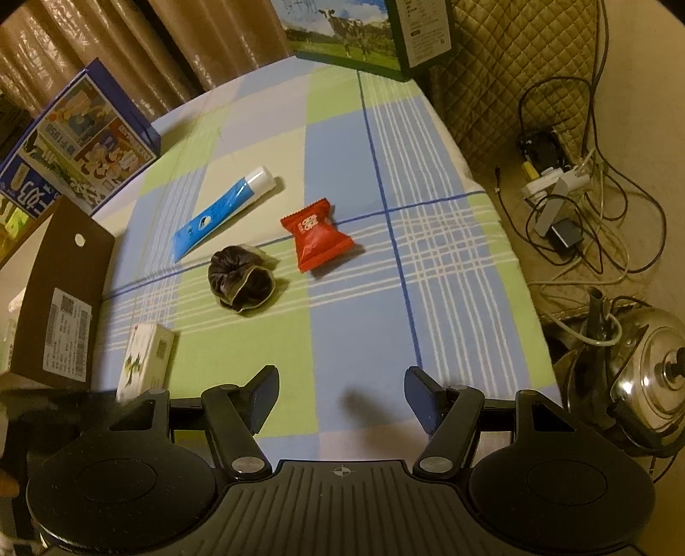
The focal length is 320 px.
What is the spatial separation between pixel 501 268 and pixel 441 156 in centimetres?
13.5

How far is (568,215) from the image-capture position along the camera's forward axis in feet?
1.623

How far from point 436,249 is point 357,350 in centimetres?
10.1

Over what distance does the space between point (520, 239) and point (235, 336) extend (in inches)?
22.03

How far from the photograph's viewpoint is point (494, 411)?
0.081 m

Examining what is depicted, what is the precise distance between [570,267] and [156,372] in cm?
67.0

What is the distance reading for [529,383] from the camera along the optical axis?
0.601ft

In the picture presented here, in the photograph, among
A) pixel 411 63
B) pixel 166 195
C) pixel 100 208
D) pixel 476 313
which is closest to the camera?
pixel 476 313

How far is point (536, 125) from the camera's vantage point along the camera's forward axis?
0.554 metres

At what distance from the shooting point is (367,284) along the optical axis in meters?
0.250

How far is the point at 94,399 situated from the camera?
0.280 metres

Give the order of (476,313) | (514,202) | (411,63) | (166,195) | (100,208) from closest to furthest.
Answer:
(476,313) → (411,63) → (166,195) → (100,208) → (514,202)

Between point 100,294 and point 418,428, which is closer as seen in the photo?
point 418,428

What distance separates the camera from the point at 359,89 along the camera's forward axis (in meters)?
0.375

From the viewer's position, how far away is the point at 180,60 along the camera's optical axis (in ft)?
3.579

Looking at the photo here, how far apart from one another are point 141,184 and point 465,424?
56.6cm

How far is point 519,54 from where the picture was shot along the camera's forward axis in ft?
1.379

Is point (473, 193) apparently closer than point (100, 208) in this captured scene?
Yes

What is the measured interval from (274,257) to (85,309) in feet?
0.895

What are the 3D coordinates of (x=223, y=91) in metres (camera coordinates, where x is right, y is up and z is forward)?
(-0.233, 0.402, 0.506)

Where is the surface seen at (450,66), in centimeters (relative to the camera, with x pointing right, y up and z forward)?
(19.9, 42.0, 45.1)

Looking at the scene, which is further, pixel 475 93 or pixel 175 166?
pixel 475 93

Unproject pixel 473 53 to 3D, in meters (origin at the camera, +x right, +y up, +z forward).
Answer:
(0.240, 0.442, 0.423)
